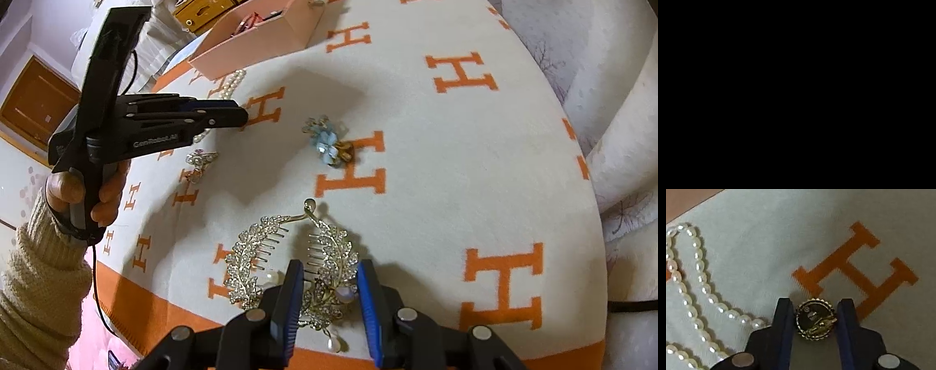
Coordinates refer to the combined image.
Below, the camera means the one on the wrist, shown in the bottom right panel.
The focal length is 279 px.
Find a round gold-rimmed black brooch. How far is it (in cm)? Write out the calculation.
Location: (814, 319)
Endpoints: (815, 298), (815, 340)
Size in pixels = 340 − 298 = 42 px
Real size ≈ 2.0 cm
Depth = focal length × real size / size in pixels = 279 × 2.0 / 42 = 13.3 cm
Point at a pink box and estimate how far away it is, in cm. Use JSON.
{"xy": [704, 189], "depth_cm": 14.0}
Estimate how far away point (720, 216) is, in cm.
14.6
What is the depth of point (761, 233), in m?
0.14
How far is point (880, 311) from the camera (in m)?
0.13
